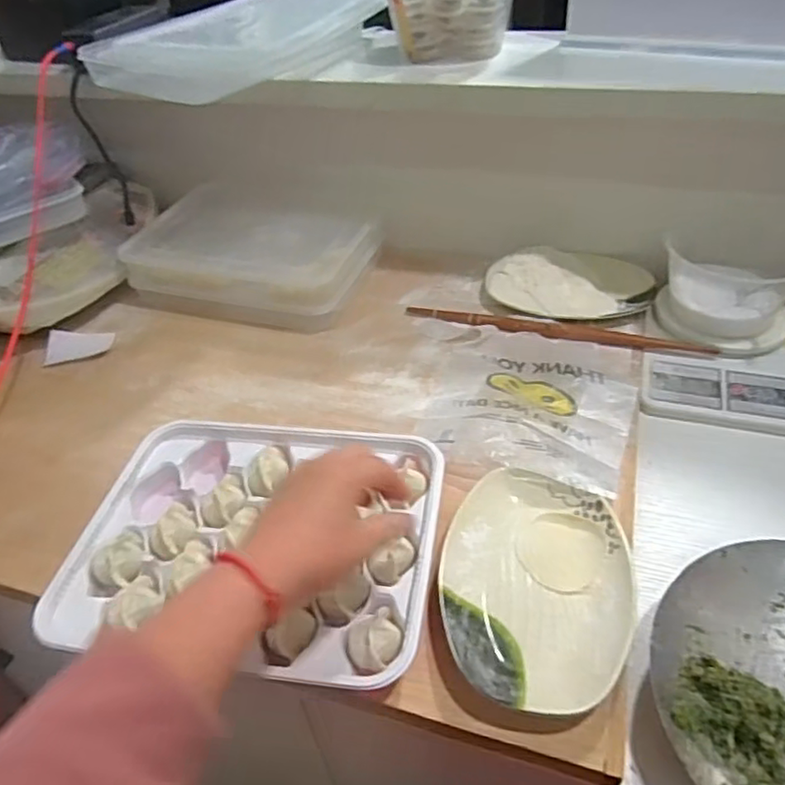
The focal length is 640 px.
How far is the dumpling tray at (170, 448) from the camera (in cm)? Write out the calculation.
Edge pixels: (45, 590), (421, 636)
Actual span ≈ 31.1 cm
Span in the image = √((421 - 45)² + (636 - 590)²) = 379 px
Depth = focal length × actual span / span in the image = 640 × 31.1 / 379 = 52.5 cm
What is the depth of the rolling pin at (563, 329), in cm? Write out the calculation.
Edge pixels: (405, 310), (721, 351)
Actual span ≈ 36.5 cm
Span in the image = √((721 - 405)² + (351 - 310)²) = 319 px
Depth = focal length × actual span / span in the image = 640 × 36.5 / 319 = 73.2 cm
